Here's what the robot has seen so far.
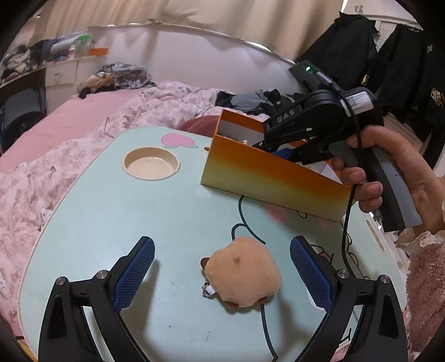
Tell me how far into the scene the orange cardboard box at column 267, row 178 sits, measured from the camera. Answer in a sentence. The photo places the orange cardboard box at column 267, row 178 at a depth of 19.0 cm.
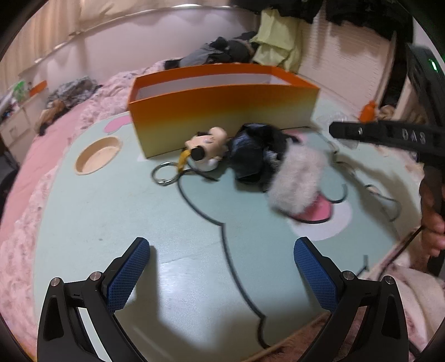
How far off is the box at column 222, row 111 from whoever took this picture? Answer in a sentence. The box at column 222, row 111 is at a depth of 16.3 cm.
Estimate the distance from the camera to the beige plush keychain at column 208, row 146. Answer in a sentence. Measured from the camera, the beige plush keychain at column 208, row 146 is 13.9 cm away.
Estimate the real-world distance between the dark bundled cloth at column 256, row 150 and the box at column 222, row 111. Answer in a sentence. From the dark bundled cloth at column 256, row 150 to the box at column 222, row 111 it is 6.7 cm.
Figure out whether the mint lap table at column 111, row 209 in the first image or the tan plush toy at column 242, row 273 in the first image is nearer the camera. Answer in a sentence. Of the two, the tan plush toy at column 242, row 273 in the first image and the mint lap table at column 111, row 209 in the first image, the one nearest the camera is the tan plush toy.
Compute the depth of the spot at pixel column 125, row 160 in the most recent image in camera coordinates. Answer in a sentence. The distance from the camera to the spot at pixel column 125, row 160 in the most recent image is 17.2 cm.
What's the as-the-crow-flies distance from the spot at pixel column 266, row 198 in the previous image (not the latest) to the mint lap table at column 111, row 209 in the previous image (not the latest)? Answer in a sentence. The real-world distance between the spot at pixel column 266, row 198 in the previous image (not the latest) and the mint lap table at column 111, row 209 in the previous image (not the latest) is approximately 17.9 cm.
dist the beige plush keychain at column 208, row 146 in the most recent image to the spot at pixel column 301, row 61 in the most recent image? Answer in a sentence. The segment joining the beige plush keychain at column 208, row 146 in the most recent image and the spot at pixel column 301, row 61 in the most recent image has a length of 115.8 cm.
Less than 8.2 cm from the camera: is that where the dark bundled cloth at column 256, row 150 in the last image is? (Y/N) N
